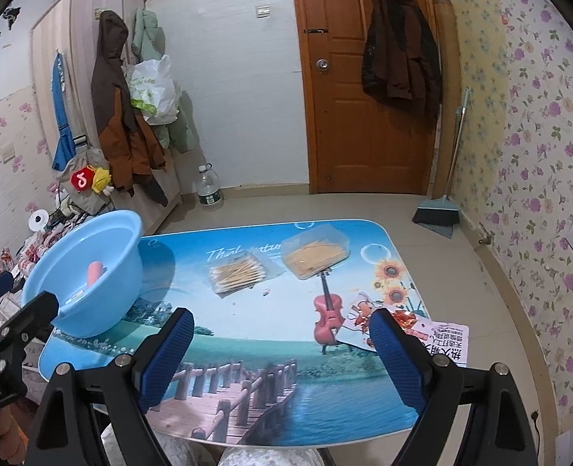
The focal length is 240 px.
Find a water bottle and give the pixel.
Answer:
(208,187)

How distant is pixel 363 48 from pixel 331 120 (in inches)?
21.34

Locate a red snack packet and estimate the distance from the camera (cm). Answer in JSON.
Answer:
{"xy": [434, 332], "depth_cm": 21.9}

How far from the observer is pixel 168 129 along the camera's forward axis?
3.918 feet

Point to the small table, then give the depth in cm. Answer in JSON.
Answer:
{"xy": [265, 319], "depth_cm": 27.7}

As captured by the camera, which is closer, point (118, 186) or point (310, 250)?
point (310, 250)

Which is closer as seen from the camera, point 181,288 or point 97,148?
point 181,288

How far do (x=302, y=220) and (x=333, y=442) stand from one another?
1348 mm

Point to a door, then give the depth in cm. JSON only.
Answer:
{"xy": [343, 117], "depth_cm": 137.3}

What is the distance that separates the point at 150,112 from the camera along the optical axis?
92.3 cm

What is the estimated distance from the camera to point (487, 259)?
96.0 centimetres

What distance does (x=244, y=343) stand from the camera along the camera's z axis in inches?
9.80

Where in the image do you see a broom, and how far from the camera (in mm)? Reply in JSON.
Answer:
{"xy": [442, 209], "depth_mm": 1212}

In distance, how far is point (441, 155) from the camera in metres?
1.316

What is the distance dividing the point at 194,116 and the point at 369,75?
45.50 inches

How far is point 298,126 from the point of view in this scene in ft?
4.756

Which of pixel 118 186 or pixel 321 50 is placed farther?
pixel 321 50

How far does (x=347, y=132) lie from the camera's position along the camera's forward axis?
4.685 ft

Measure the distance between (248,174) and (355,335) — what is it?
1.576 metres

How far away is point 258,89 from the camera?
1.313m

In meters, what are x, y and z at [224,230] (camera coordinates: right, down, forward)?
(-0.118, -0.004, 0.448)

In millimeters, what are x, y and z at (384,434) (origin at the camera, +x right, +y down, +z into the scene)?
(90, 180, 146)
